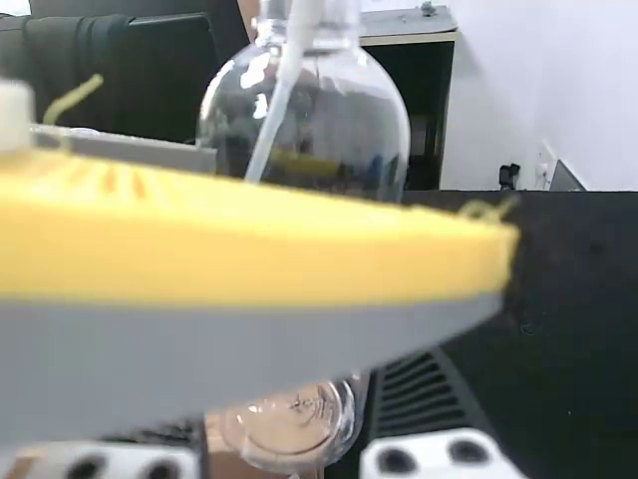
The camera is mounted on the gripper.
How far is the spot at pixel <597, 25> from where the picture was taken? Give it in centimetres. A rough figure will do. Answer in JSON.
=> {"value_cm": 95}
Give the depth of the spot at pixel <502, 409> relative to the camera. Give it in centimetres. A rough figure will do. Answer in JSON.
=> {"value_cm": 24}
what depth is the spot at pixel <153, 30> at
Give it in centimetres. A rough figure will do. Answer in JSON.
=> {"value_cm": 63}
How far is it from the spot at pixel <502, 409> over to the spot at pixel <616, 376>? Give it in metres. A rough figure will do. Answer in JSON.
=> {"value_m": 0.07}
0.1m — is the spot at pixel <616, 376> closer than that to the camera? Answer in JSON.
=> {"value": false}
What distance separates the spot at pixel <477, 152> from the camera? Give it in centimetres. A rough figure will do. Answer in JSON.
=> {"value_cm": 162}
